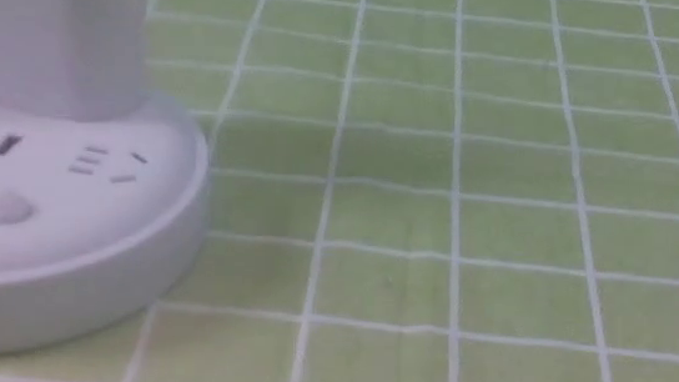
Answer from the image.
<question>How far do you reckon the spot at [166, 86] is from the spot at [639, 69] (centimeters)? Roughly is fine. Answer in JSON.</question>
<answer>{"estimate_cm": 22}</answer>
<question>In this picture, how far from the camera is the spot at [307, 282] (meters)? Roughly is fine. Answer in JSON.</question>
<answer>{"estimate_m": 0.37}</answer>
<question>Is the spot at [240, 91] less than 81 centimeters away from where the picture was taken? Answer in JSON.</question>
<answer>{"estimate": true}</answer>
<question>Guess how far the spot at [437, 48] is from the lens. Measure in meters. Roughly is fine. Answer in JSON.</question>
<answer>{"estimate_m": 0.52}</answer>
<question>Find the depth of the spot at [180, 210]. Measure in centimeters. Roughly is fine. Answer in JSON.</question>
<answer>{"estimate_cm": 36}</answer>
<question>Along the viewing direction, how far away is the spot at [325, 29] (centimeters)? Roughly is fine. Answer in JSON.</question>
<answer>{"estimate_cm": 53}</answer>
